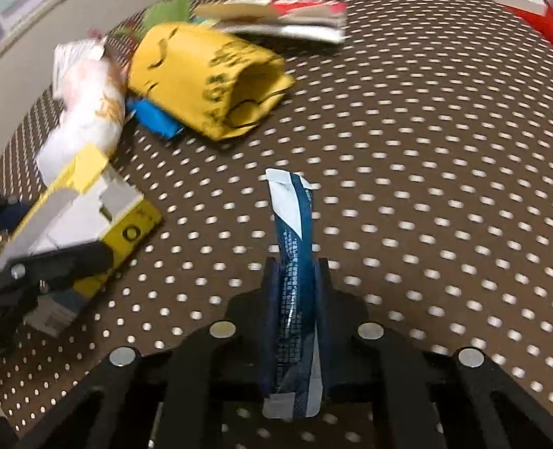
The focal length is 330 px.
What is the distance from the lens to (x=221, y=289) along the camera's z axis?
0.148 m

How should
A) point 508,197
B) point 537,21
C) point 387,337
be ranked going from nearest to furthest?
point 387,337 → point 508,197 → point 537,21

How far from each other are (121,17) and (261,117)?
30.60 inches

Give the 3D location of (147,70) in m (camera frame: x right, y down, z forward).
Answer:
(-0.082, -0.093, 0.176)

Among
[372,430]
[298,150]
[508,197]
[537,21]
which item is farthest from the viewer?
[537,21]

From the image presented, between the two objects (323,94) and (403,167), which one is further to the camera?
(323,94)

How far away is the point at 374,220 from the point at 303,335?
68 mm

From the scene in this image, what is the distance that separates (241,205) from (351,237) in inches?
2.30

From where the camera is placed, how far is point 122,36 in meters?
0.330

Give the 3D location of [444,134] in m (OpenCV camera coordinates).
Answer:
(0.092, -0.048, 0.158)

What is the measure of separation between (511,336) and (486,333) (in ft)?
0.042

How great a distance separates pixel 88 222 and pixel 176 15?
204 millimetres

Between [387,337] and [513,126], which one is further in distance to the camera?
[513,126]

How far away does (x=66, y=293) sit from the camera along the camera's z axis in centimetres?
13.3

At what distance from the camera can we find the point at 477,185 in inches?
5.50

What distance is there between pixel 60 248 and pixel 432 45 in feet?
0.874

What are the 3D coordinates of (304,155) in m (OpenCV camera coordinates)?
(0.015, -0.037, 0.173)

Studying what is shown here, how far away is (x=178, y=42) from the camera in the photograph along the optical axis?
16.3 cm

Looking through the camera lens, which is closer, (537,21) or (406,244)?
(406,244)

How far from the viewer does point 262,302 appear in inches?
3.74

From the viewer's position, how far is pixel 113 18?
63.4 centimetres

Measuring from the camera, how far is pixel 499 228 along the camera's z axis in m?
0.128

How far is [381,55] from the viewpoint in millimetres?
202
